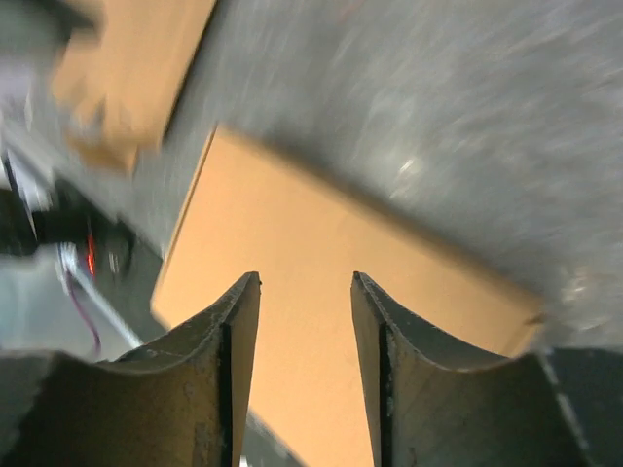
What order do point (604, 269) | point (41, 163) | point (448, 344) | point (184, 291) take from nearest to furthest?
1. point (448, 344)
2. point (604, 269)
3. point (184, 291)
4. point (41, 163)

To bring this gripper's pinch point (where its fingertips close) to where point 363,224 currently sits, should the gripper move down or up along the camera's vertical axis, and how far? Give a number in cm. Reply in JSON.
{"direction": "up", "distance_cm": 2.4}

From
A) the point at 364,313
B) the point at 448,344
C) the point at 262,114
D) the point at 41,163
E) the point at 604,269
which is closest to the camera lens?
the point at 448,344

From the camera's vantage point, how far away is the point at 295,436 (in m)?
0.277

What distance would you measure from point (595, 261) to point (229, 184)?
0.252m

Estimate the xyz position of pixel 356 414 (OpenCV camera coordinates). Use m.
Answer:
(0.031, 0.120, 0.251)

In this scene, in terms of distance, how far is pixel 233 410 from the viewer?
0.316ft

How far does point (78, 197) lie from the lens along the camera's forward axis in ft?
1.697

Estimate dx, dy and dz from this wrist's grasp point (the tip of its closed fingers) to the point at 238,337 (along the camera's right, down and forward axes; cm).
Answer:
(-1.7, 1.0, -4.6)

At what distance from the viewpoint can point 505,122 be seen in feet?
0.820

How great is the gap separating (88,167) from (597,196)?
0.557m

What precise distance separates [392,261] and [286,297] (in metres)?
0.085

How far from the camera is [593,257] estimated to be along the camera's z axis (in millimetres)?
229

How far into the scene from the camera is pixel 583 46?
0.226 metres

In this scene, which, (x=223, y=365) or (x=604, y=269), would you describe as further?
(x=604, y=269)

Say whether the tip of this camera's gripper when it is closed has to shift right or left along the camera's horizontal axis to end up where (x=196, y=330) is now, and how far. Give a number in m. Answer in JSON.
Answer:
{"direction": "left", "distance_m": 0.025}

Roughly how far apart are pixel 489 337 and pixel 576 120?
14.4 cm

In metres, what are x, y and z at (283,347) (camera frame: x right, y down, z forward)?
(-0.019, 0.083, 0.279)

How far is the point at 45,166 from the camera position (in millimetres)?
573

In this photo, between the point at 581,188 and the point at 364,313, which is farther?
the point at 581,188

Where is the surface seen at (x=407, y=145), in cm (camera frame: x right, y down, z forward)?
(7.3, -6.6, 28.5)

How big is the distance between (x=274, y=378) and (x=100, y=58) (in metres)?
0.454

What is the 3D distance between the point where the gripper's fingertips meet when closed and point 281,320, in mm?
137

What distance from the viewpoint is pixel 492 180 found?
0.840ft

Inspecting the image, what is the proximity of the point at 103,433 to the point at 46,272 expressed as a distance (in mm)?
668

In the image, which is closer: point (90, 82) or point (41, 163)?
point (90, 82)

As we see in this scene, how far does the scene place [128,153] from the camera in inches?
18.01
